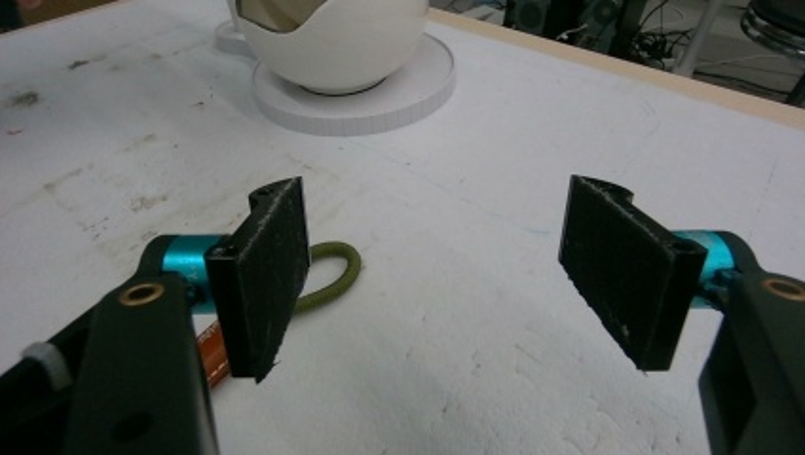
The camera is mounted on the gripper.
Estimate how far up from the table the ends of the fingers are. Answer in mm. I'd estimate 82 mm.
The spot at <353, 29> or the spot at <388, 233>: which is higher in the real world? It's the spot at <353, 29>.
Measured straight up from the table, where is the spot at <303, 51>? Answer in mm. Its height is 58 mm.
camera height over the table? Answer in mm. The camera is at 169 mm.
